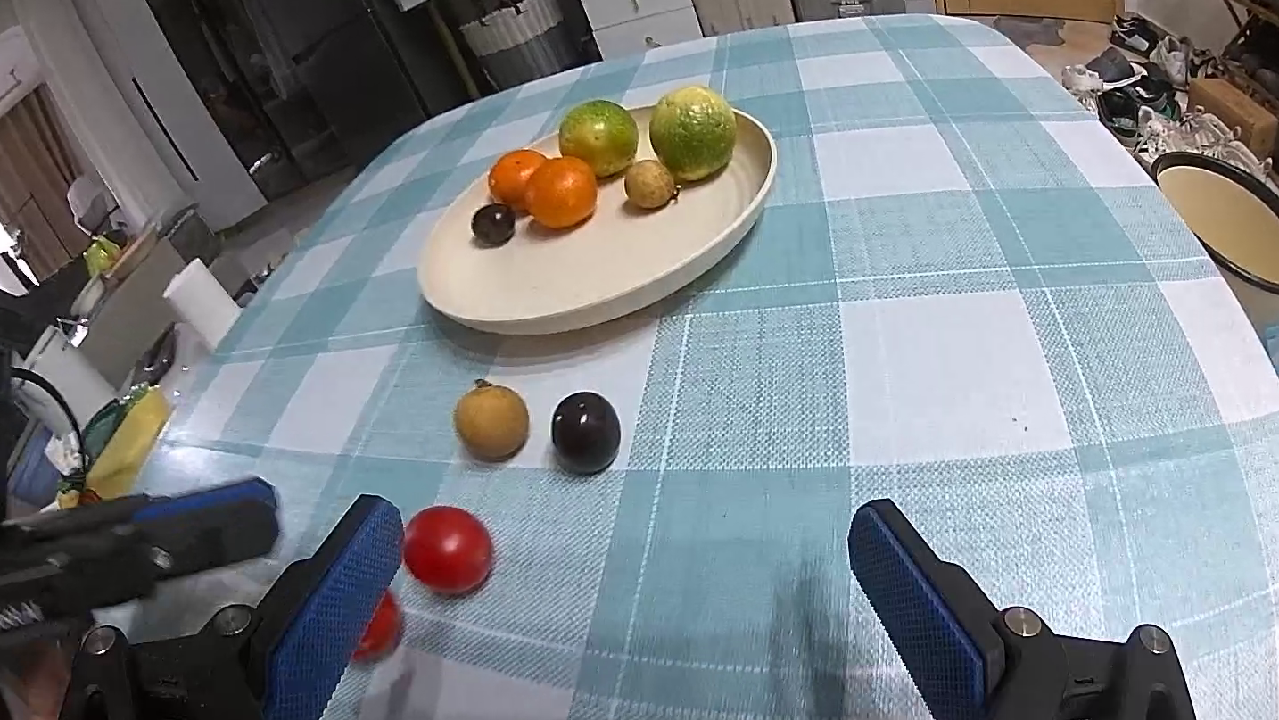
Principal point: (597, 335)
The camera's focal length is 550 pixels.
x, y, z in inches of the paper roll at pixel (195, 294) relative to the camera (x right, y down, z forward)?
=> [-22.5, -3.1, 22.1]
